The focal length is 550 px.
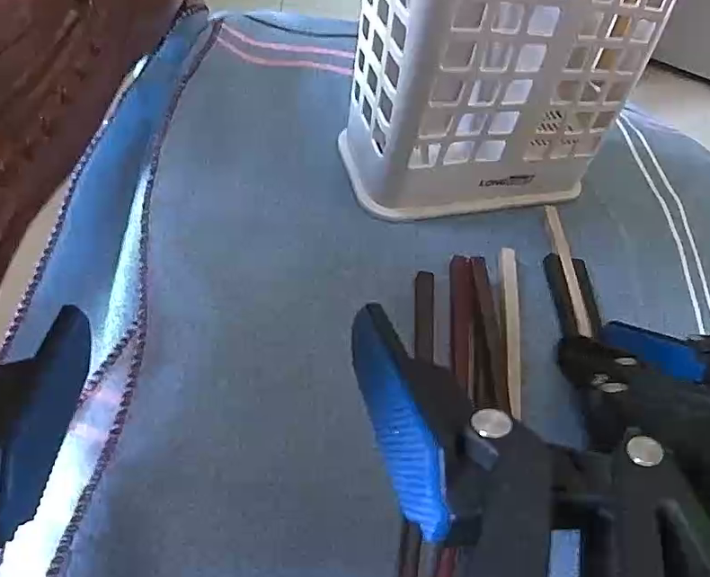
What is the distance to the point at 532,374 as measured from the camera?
8.99 inches

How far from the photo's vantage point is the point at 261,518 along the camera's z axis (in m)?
0.172

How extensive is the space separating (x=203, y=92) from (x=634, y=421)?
9.50 inches

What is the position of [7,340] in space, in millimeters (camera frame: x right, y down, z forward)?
(-124, 24, 173)

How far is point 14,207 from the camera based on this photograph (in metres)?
0.136

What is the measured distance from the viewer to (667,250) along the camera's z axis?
286 millimetres

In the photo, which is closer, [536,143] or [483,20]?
[483,20]

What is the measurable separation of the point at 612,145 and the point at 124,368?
31.6cm

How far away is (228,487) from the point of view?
17.4 centimetres

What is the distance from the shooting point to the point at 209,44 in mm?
276

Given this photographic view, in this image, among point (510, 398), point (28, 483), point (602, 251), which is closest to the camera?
point (28, 483)

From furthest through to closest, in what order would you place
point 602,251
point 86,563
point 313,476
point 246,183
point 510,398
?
point 602,251 > point 246,183 > point 510,398 > point 313,476 > point 86,563

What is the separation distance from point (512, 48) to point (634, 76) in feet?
0.285

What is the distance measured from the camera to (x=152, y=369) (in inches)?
7.42

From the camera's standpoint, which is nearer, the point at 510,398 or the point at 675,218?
the point at 510,398

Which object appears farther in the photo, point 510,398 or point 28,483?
point 510,398

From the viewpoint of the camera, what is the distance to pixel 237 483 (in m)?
0.176

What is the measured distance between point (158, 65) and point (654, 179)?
0.307 meters

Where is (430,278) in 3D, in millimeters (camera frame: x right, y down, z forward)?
(34, -4, 246)

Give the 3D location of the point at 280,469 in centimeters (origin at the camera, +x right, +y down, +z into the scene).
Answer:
(-2.3, 6.3, 18.4)

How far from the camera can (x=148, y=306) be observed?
0.200 m

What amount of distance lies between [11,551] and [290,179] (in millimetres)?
202

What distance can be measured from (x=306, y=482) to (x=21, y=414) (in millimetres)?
123
